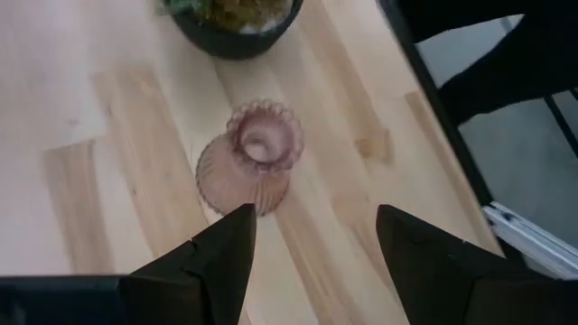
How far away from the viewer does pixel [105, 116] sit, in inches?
8.4 in from the camera.

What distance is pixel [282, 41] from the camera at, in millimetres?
The camera is 271 mm from pixel [282, 41].

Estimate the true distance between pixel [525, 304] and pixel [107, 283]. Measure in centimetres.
Estimated: 6.2 cm.

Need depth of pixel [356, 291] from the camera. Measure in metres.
0.233 m from the camera.

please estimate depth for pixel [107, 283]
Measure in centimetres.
I'd say 3.5 cm.

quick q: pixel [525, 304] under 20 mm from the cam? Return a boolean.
false

